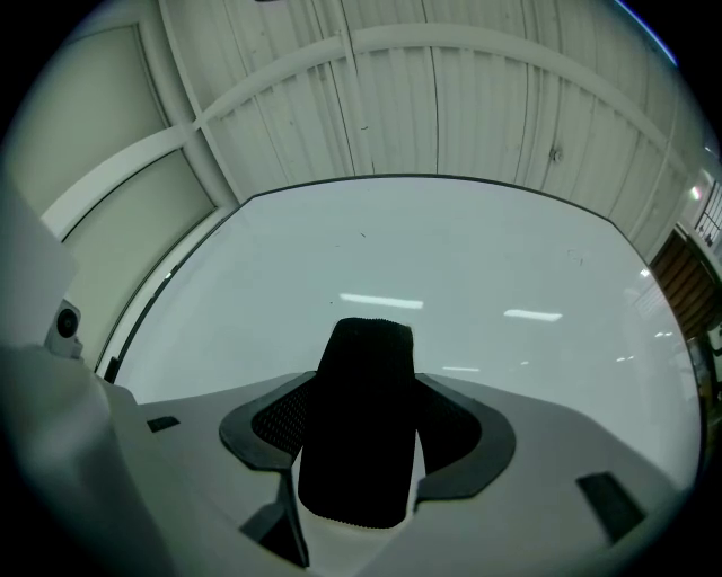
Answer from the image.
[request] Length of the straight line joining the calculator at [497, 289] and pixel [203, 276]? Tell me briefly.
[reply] I can't answer that: there isn't a calculator in the photo.
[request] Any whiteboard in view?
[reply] Yes
